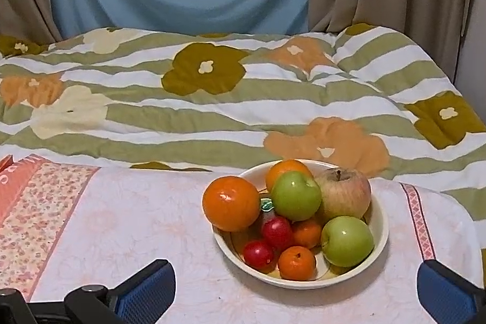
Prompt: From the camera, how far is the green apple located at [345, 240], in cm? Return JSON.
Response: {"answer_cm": 40.4}

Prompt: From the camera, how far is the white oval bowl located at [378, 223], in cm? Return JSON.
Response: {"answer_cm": 45.8}

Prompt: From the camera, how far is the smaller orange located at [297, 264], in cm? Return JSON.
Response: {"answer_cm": 39.7}

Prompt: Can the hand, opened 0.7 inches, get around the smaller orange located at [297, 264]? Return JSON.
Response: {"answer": false}

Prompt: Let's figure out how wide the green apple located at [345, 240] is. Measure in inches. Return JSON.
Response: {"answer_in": 2.1}

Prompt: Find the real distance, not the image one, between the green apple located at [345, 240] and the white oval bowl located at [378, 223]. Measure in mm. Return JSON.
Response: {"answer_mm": 71}

